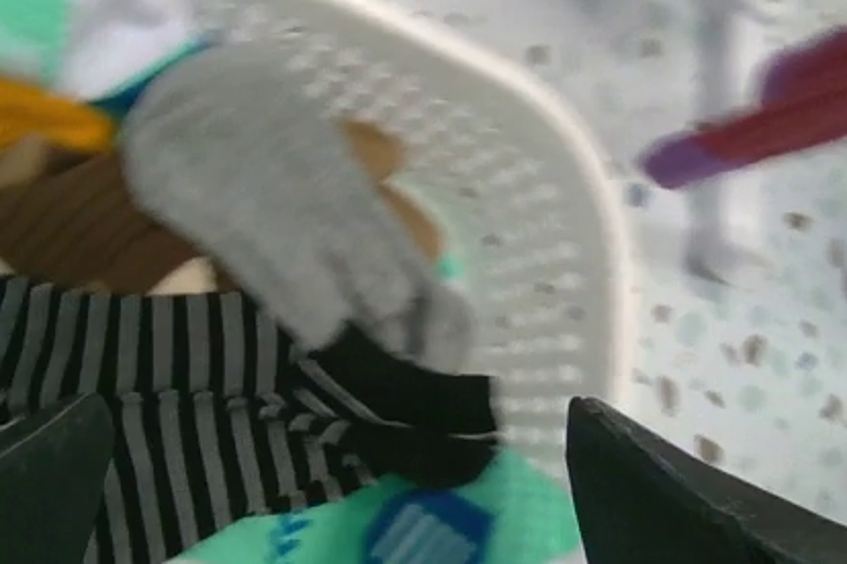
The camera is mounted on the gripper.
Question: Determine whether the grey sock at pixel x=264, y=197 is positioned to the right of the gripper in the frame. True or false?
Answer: false

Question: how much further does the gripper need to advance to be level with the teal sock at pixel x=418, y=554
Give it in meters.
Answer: I'd say 0.031m.

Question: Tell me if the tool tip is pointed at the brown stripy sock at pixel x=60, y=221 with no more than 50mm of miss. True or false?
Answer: false

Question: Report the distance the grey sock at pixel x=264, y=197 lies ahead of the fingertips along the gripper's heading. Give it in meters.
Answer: 0.119m or so.

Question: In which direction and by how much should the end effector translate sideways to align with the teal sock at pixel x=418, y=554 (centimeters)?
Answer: Around 2.2cm right.

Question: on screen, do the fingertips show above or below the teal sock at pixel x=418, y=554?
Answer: The fingertips appear above the teal sock at pixel x=418, y=554 in the picture.

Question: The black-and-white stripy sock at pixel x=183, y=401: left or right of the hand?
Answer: Hmm, left.

